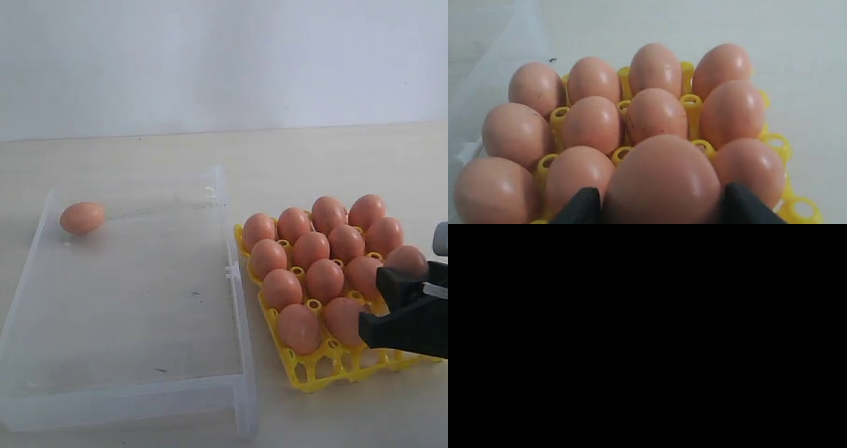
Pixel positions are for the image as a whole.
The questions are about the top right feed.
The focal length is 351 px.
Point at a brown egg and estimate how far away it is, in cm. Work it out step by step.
Pixel: (661, 214)
Edge pixels: (603, 217), (718, 217)
Size in pixels = 718 - 603 = 115 px
Actual size ~ 3.6 cm
Depth = focal length * actual size / size in pixels = 351 * 3.6 / 115 = 11.0 cm
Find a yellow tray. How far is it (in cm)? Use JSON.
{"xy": [800, 215], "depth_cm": 19.4}
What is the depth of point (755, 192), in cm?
18.9
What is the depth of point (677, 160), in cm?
10.9
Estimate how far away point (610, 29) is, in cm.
43.8
